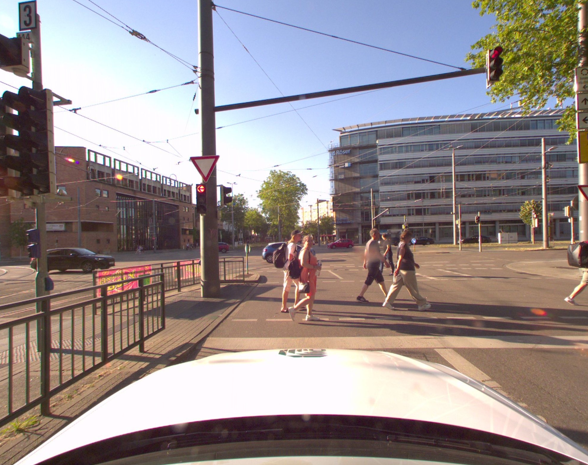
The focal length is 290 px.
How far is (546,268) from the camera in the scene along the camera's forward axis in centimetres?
1297

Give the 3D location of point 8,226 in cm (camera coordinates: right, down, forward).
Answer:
(-4569, -87, 4699)

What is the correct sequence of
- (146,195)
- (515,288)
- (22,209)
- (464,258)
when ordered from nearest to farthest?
(515,288) < (464,258) < (22,209) < (146,195)

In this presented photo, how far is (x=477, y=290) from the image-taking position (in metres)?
8.31

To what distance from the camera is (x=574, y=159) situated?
10722mm

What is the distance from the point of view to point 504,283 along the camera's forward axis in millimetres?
9425

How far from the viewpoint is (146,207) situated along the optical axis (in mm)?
68265

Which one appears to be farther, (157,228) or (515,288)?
(157,228)

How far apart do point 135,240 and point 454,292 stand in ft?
229

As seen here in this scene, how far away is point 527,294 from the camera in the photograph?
7680 mm

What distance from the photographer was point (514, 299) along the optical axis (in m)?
7.03

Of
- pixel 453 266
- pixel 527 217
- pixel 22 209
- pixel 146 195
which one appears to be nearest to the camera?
pixel 453 266

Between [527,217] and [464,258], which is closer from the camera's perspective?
[464,258]

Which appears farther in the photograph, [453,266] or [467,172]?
[467,172]

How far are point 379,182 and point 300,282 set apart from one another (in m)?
59.6

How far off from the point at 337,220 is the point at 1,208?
64314 mm

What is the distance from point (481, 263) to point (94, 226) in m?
68.1

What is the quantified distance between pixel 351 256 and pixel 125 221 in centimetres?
5714

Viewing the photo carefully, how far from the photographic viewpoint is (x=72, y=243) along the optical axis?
54.0 metres

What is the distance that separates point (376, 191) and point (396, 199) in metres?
4.68

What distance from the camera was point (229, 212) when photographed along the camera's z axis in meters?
72.5

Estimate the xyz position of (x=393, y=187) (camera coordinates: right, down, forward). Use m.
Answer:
(20.84, -9.18, 60.02)

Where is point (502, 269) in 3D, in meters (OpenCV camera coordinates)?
(9.92, 1.75, 13.51)
